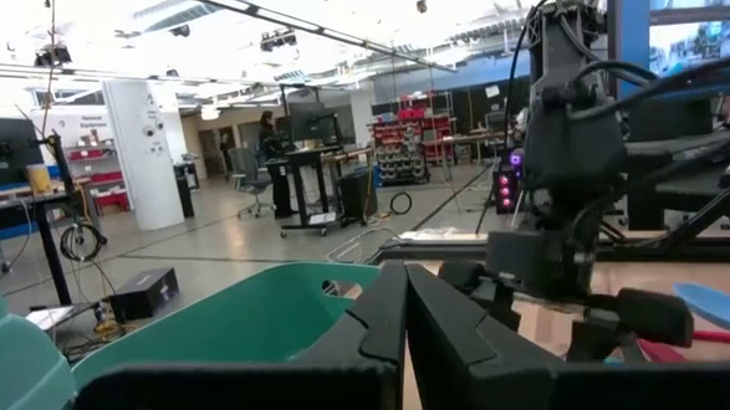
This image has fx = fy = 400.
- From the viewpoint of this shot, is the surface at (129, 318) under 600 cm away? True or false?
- True
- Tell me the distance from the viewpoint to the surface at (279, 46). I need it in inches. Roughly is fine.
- Approximately 199 in
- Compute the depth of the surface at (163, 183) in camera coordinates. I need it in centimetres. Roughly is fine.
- Approximately 456 cm
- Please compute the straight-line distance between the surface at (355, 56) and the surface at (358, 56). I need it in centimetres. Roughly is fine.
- Approximately 5 cm
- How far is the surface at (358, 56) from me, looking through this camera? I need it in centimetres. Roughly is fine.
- Approximately 513 cm
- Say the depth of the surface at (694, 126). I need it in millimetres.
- Approximately 869 mm
